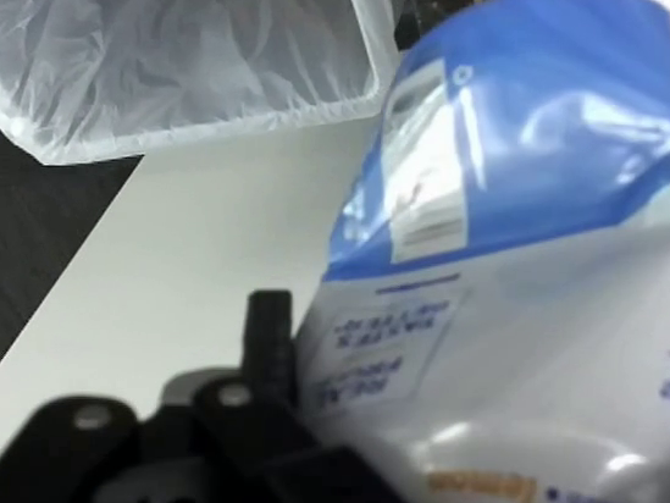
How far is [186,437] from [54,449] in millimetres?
20

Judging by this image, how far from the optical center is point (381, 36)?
676 millimetres

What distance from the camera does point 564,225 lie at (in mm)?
146

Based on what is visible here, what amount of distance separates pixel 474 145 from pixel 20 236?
6.624ft

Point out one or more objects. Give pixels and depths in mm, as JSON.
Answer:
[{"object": "creased blue can", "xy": [529, 233], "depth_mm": 147}]

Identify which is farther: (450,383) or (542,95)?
(542,95)

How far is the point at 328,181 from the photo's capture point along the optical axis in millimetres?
1060

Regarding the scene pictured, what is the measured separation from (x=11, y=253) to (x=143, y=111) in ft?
4.638

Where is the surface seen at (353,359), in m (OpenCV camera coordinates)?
(0.003, 0.016, 0.132)

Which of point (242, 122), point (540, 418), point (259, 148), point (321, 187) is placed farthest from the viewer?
point (259, 148)

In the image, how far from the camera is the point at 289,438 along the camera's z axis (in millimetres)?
112

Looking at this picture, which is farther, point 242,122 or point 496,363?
point 242,122

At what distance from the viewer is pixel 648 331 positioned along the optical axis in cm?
12.5

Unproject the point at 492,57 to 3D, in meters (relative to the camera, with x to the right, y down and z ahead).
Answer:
(0.026, -0.032, 0.149)

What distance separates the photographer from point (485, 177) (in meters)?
0.147

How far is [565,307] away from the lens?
130 mm

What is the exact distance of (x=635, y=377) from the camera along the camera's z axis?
0.396 feet

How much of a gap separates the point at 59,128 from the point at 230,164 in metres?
0.385
